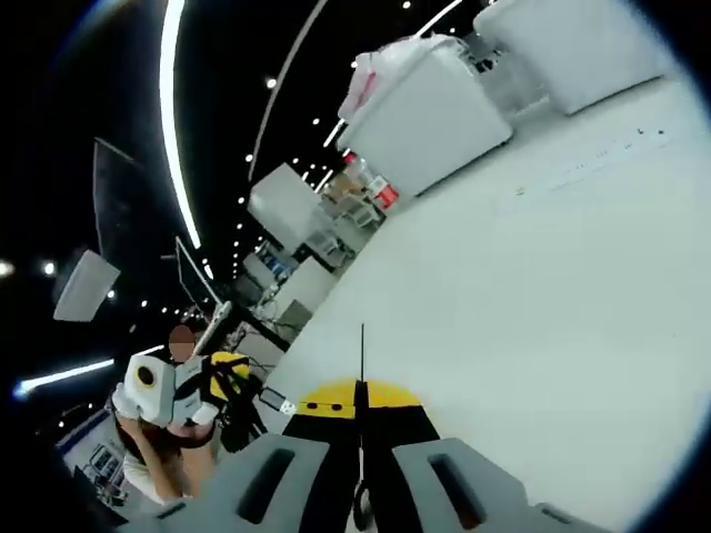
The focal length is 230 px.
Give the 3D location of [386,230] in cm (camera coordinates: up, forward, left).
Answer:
(10.1, 62.9, -5.2)

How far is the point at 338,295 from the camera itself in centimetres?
51.9

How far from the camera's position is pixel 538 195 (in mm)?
207

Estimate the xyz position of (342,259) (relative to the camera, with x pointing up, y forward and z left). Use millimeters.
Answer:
(153, 4243, 435)

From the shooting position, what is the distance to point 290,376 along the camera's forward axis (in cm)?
37.6

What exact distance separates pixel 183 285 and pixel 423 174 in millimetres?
938

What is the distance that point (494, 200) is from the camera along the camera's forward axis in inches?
11.07

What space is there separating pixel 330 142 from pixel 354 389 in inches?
225.64

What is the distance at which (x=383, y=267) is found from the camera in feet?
1.417

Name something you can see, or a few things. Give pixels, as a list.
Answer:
- power strip [578, 168]
- thin black Velcro strap [361, 351]

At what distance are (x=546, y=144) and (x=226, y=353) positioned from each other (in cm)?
52.3

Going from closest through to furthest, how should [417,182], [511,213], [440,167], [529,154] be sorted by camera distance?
[511,213] < [529,154] < [440,167] < [417,182]

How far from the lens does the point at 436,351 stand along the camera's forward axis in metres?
0.183

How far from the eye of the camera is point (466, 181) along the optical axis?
16.73 inches

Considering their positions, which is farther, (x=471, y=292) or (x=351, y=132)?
(x=351, y=132)

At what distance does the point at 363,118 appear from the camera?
47.9 cm

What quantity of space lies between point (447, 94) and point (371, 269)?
40.4cm

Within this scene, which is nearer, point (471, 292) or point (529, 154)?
point (471, 292)
